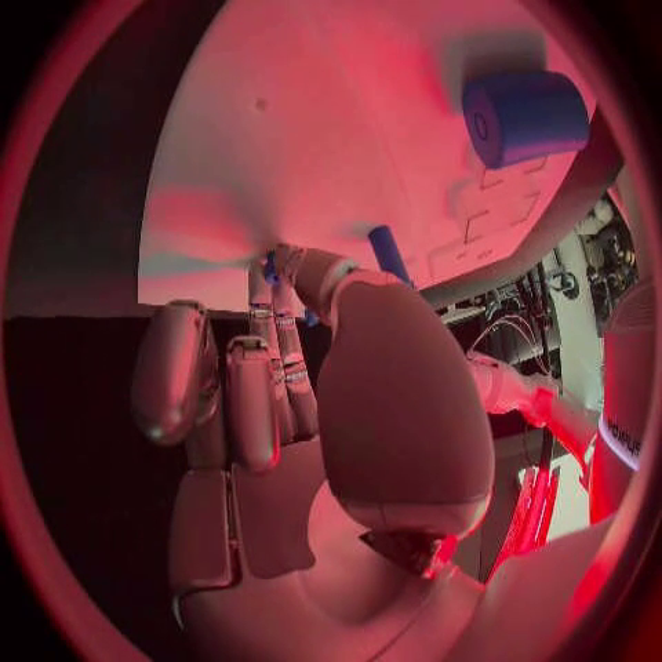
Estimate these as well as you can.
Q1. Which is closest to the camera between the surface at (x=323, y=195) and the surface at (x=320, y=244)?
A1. The surface at (x=323, y=195).

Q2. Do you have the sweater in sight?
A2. No.

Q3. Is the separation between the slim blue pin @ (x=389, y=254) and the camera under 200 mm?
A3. Yes.

